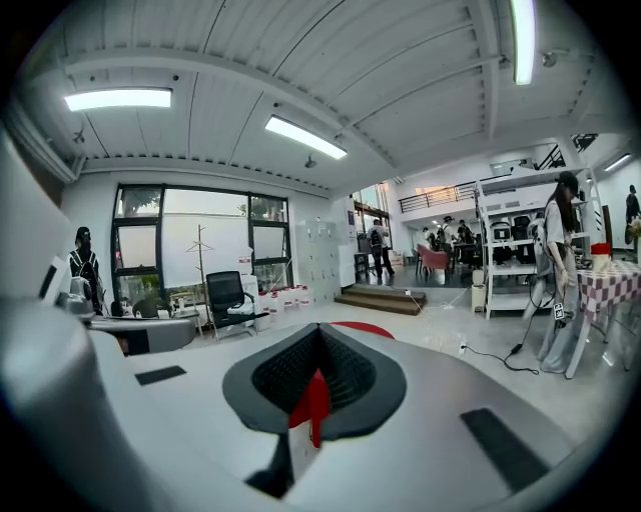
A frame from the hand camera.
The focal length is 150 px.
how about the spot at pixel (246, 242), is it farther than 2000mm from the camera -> yes
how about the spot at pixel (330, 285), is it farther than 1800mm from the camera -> yes
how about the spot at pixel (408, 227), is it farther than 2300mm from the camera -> yes
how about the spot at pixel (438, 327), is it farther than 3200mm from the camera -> no
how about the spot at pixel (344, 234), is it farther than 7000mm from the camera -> no
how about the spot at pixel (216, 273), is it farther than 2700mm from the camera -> no
